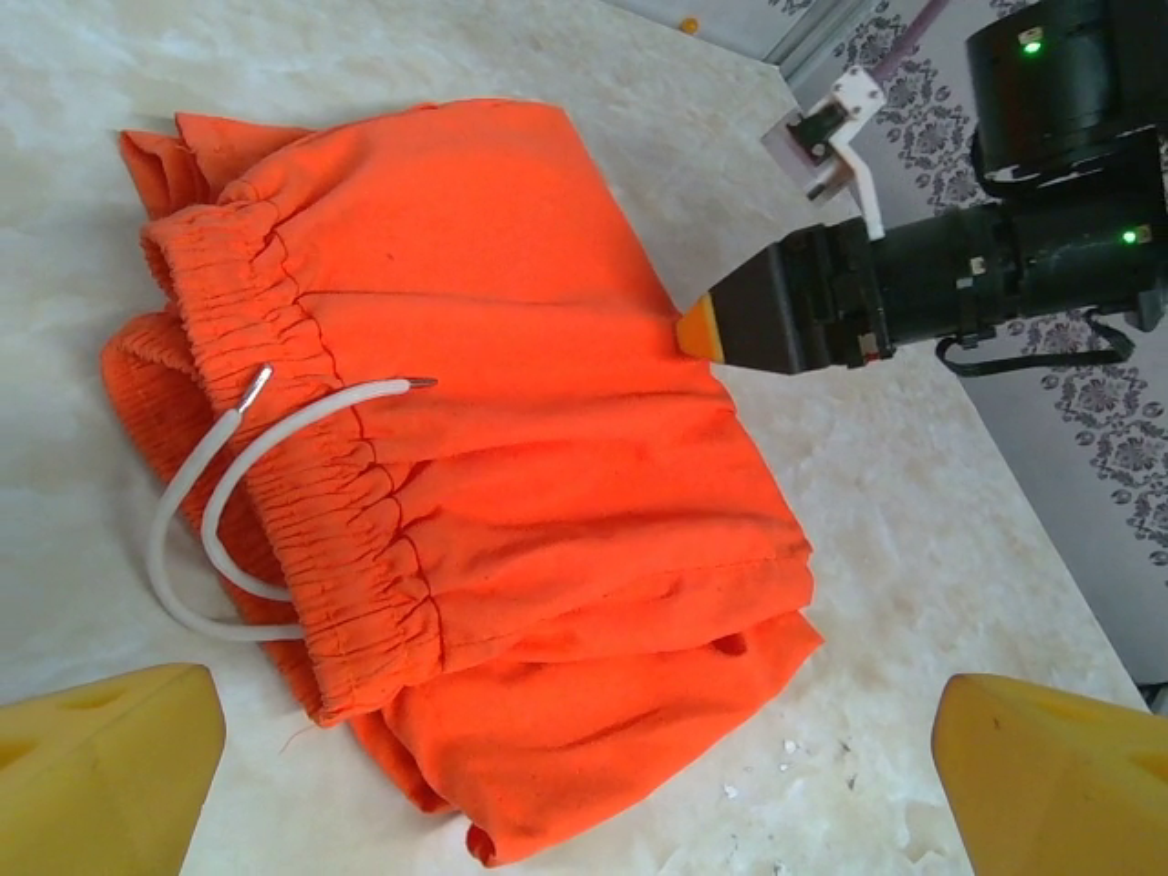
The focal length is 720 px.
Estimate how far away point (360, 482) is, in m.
0.236
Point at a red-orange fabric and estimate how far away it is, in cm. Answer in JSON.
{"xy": [537, 555], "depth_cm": 25.9}
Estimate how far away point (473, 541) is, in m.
0.254
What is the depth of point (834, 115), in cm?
32.9
